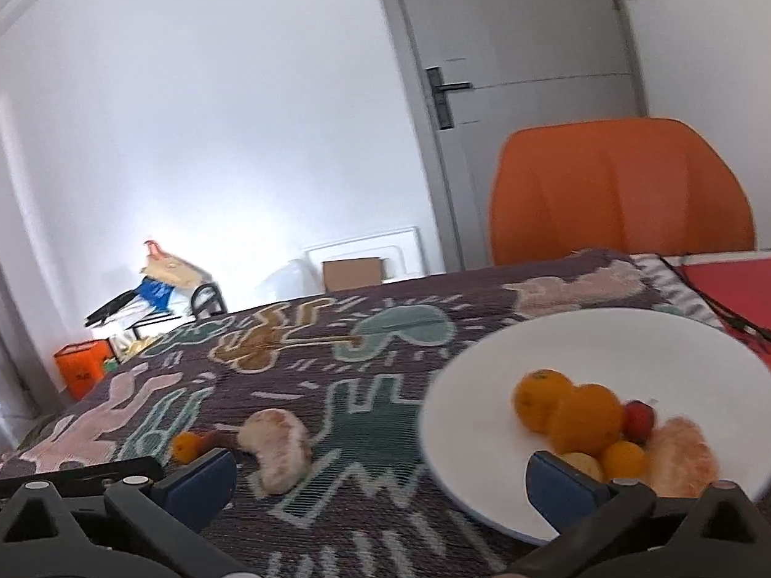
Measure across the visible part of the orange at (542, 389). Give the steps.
Physical size ≈ 3.5 cm
Edges: (522, 423), (554, 370)
Apparent size = √((554 − 522)² + (423 − 370)²) = 62 px
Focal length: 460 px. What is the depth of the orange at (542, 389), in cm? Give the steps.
Depth = focal length × physical size / apparent size = 460 × 3.5 / 62 = 26.0 cm
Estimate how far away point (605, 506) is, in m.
0.08
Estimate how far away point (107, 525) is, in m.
0.07
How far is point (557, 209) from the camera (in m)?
0.69
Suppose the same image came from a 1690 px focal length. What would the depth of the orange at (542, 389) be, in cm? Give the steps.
Depth = focal length × physical size / apparent size = 1690 × 3.5 / 62 = 95.4 cm
